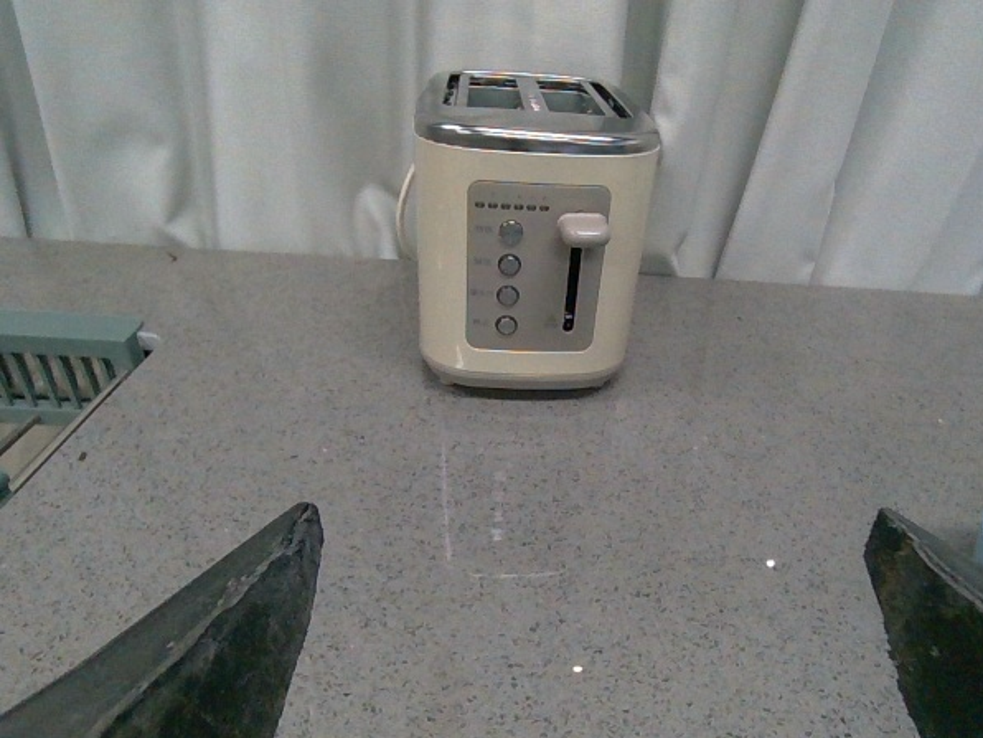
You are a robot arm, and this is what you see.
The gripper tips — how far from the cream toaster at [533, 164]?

325mm

